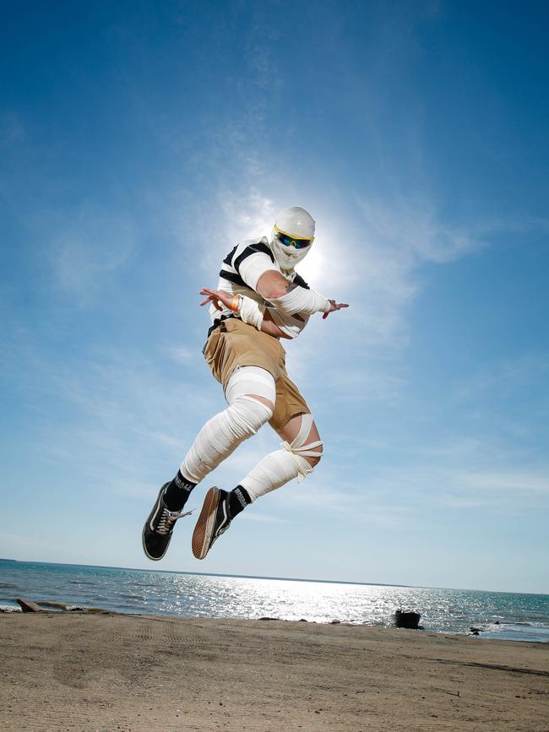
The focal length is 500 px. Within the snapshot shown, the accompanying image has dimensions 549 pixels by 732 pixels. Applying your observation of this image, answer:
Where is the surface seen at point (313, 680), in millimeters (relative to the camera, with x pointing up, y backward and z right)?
(-3425, -5414, 428)

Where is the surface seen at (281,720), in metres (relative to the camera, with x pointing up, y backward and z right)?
(-2.69, -3.77, 0.05)

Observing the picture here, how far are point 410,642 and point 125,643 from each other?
618 centimetres

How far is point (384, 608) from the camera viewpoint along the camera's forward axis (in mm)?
62719

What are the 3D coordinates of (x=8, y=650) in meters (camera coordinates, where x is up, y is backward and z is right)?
(-3.40, -5.93, -3.18)

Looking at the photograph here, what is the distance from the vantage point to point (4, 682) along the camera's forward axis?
443 centimetres

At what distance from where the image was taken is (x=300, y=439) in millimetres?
3268

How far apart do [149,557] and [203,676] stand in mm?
3124

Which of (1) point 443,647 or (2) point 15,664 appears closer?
(2) point 15,664

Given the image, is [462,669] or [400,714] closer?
[400,714]

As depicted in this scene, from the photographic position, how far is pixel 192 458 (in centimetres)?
273

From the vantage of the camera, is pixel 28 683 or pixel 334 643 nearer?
pixel 28 683

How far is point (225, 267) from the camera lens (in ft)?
10.9

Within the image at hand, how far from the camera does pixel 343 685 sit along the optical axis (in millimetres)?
5309

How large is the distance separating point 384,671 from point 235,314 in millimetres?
5410

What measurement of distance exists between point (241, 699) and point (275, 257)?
383 centimetres

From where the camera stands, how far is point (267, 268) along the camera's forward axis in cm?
292

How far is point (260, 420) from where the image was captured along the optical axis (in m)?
2.63

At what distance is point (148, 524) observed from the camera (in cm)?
291

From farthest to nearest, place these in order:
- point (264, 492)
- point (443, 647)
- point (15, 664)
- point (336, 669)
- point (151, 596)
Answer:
point (151, 596) > point (443, 647) > point (336, 669) > point (15, 664) > point (264, 492)

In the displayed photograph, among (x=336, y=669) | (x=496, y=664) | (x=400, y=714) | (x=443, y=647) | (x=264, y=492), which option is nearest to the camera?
(x=264, y=492)

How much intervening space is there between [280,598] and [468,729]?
273 ft

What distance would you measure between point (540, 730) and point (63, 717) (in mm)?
3587
